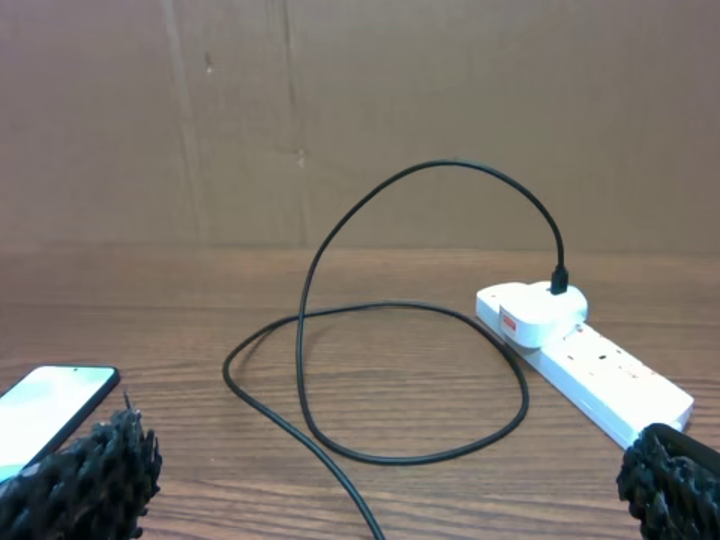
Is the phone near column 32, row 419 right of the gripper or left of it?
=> The phone near column 32, row 419? left.
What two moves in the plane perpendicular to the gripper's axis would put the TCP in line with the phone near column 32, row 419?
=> You'd move 10.7 in to the left and 6.9 in down.
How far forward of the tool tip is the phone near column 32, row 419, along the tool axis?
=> 7.9 in more.
